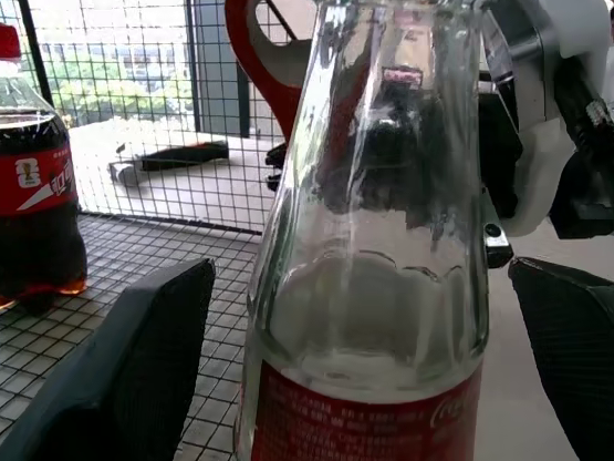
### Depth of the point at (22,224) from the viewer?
approx. 24.4cm

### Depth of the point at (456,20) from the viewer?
approx. 7.8cm

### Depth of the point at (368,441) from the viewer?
approx. 7.4cm

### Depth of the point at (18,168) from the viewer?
approx. 23.1cm

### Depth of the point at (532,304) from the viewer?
approx. 9.1cm

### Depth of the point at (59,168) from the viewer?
approx. 25.0cm

